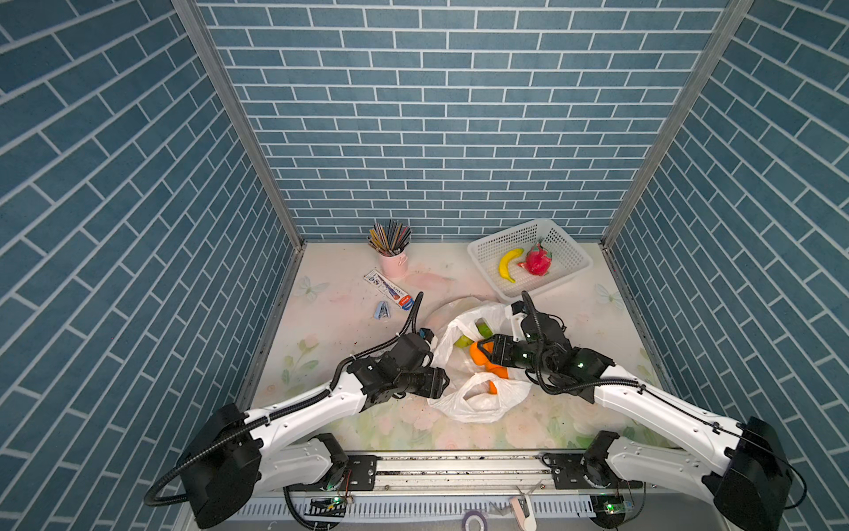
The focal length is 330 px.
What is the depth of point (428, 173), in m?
1.04
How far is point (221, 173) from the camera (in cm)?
84.0
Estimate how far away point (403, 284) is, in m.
1.11
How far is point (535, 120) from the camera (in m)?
0.91
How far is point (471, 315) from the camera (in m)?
0.81
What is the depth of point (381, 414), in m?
0.84
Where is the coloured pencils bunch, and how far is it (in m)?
(391, 237), 1.074 m
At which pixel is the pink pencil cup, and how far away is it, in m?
(394, 267), 1.091 m
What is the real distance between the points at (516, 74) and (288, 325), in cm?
96.4
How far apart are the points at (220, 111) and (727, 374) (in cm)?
140.3
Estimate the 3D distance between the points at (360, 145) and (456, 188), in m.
0.33
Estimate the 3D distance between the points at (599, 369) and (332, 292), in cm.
83.2
